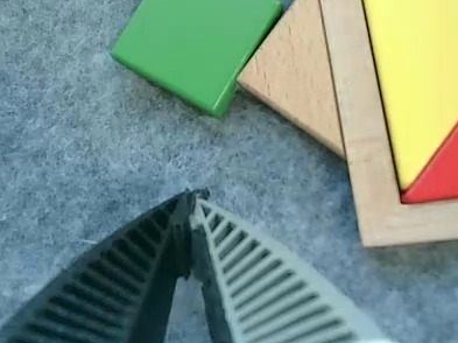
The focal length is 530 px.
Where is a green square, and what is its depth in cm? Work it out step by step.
Position in the image: (201, 22)
Edge pixels: (143, 0), (247, 58)
Apparent size = sqrt((247 - 143)^2 + (58 - 0)^2) = 119 px
Real size ≈ 3.5 cm
Depth = focal length * real size / apparent size = 530 * 3.5 / 119 = 15.6 cm
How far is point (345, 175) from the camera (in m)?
0.14
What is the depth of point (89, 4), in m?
0.17
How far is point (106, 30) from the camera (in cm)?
16.5
